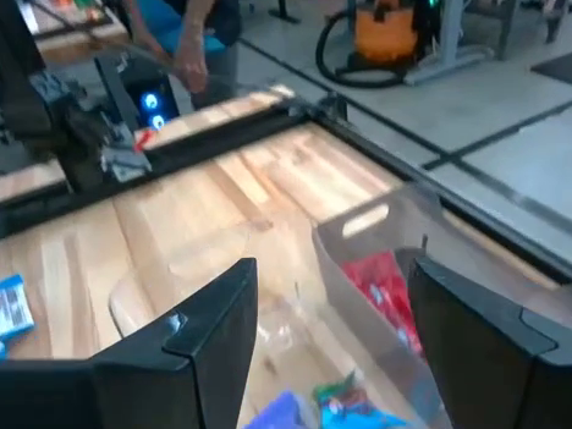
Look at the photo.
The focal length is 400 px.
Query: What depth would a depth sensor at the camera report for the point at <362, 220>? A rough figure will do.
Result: Its depth is about 39 cm.
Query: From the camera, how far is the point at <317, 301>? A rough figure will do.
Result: Roughly 40 cm.
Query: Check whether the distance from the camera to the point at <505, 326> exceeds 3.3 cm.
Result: yes
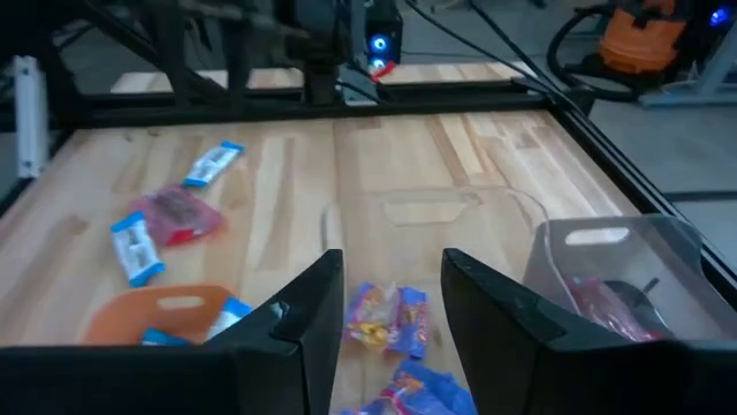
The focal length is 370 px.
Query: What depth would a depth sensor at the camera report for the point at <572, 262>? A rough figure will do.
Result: Its depth is about 34 cm.
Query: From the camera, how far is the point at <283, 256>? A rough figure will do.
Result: Roughly 38 cm.
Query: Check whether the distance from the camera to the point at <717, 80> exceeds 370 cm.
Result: no
